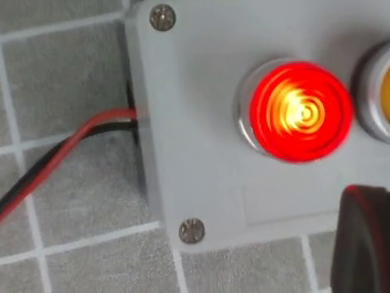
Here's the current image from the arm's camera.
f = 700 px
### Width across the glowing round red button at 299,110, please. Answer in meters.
0.024

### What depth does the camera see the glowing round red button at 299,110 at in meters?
0.169

